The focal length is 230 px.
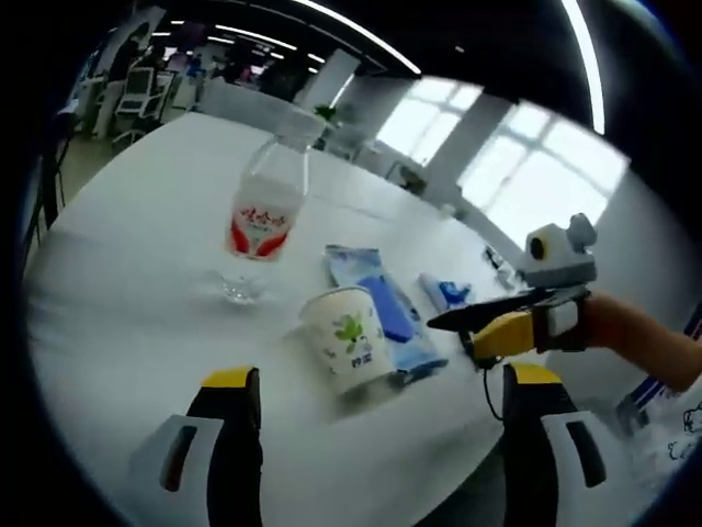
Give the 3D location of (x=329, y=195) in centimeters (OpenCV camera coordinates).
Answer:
(-10.9, -18.3, 54.7)

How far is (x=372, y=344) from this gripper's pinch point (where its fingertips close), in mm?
54

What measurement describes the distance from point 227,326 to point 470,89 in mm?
4041

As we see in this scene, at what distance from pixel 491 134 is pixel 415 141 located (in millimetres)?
1295

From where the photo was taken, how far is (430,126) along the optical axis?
308.2 cm

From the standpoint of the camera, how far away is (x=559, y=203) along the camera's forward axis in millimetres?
1794

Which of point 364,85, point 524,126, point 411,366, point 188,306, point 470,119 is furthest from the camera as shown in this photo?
point 364,85

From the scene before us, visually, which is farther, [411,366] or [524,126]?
[524,126]

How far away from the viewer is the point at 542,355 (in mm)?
577

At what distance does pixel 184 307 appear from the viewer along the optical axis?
15.3 centimetres

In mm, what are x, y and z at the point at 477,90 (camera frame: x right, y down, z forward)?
(1560, -2705, 2459)

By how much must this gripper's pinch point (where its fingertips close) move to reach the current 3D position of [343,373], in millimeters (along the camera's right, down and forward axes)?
(-21, 29, 42)

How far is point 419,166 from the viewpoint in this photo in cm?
318.5

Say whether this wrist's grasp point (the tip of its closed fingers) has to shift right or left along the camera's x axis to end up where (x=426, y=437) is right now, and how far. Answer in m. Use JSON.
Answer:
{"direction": "right", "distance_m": 0.056}

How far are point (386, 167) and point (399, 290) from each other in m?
3.381

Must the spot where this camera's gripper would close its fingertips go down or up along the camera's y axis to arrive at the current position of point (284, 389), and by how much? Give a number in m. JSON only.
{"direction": "down", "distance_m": 0.045}

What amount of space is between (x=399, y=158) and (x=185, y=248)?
3.699 metres

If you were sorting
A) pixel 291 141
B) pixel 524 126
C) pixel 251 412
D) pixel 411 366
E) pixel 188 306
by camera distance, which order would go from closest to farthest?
pixel 251 412, pixel 291 141, pixel 188 306, pixel 411 366, pixel 524 126

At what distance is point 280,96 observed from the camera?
5.927ft

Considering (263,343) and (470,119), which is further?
(470,119)

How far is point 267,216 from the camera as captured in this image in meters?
0.147

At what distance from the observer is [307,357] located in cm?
19.8

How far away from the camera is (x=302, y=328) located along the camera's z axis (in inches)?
8.64

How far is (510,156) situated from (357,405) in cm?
301.8

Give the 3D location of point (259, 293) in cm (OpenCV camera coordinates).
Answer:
(-11.1, 2.2, 20.5)

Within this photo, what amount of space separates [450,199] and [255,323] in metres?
1.730

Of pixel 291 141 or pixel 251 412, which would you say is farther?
pixel 291 141
